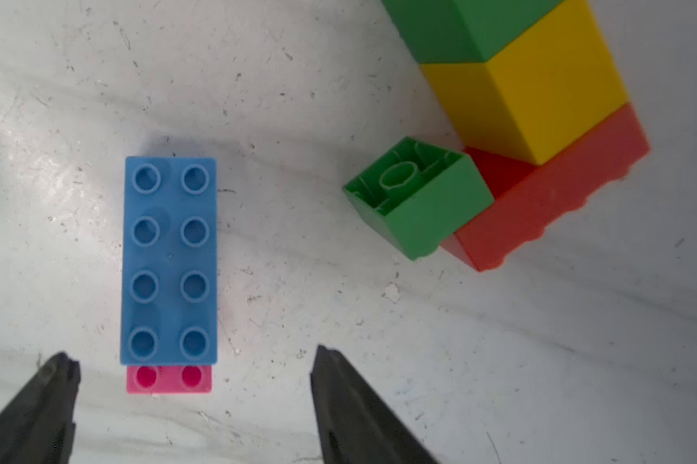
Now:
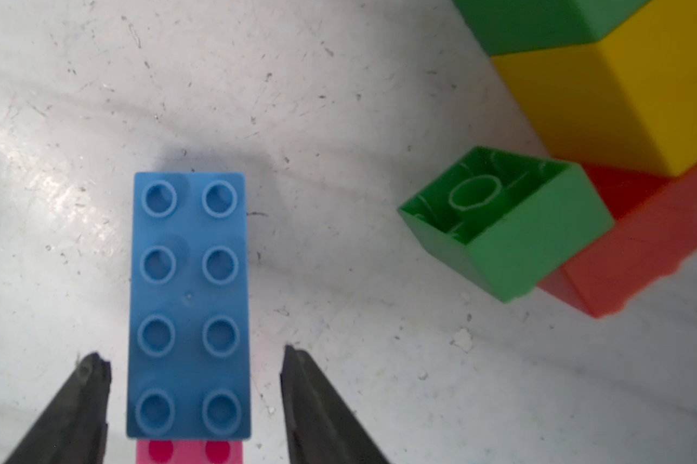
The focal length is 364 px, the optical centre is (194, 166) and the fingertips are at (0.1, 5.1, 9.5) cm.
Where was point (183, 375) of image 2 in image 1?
[164, 316]
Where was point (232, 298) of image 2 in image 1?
[204, 257]
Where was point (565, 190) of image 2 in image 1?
[459, 175]
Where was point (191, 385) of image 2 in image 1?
[171, 324]
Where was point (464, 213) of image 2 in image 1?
[389, 191]
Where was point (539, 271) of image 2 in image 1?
[439, 236]
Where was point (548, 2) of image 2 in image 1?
[453, 29]
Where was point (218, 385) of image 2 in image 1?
[192, 323]
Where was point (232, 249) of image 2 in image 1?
[205, 219]
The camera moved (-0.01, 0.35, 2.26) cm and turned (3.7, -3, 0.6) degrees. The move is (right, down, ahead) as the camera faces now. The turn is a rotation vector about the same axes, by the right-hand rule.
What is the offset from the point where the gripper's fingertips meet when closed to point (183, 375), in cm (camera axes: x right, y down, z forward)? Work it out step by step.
In image 1: (164, 316)
Lens distortion: small
Without the rotation = (164, 316) rotated by (-3.7, 3, -0.6) degrees = (184, 344)
Parallax in y = 344 - 375 = -31 px
Pixels from centre = 344 - 166 = 178 px
Depth = (focal length · move down - pixels from centre · move ahead) / parallax = (364 · 0.35 - 178 · 2.26) / (-31) = (127.4 - 402.28) / (-31) = -274.88 / (-31) = 8.9 cm
Right of the camera ≈ -0.3 cm
Down from the camera ≈ 4.7 cm
Offset = (right, down, depth) - fingertips = (-0.3, 4.7, 8.9) - (0.1, 5.1, 9.5) = (-0.4, -0.4, -0.6) cm
Between the fingers? yes
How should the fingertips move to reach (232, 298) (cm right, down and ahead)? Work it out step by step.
In image 1: (204, 257)
Lens distortion: small
Without the rotation = (204, 257) rotated by (-3.7, 3, -0.6) degrees = (225, 283)
Parallax in y = 283 - 298 = -15 px
Pixels from centre = 283 - 166 = 117 px
Depth = (focal length · move down - pixels from centre · move ahead) / parallax = (364 · 0.35 - 117 · 2.26) / (-15) = (127.4 - 264.42) / (-15) = -137.02 / (-15) = 9.1 cm
Right of the camera ≈ 1.0 cm
Down from the camera ≈ 3.1 cm
Offset = (right, down, depth) - fingertips = (1.0, 3.1, 9.1) - (0.1, 5.1, 9.5) = (0.9, -2.0, -0.4) cm
Between the fingers? no
